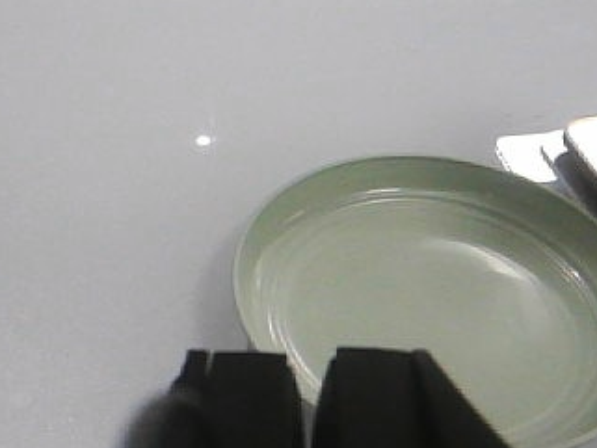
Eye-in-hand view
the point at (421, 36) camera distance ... 66 cm
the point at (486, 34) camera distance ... 67 cm
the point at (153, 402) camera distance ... 39 cm
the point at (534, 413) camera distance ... 40 cm
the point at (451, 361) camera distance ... 41 cm
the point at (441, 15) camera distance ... 69 cm
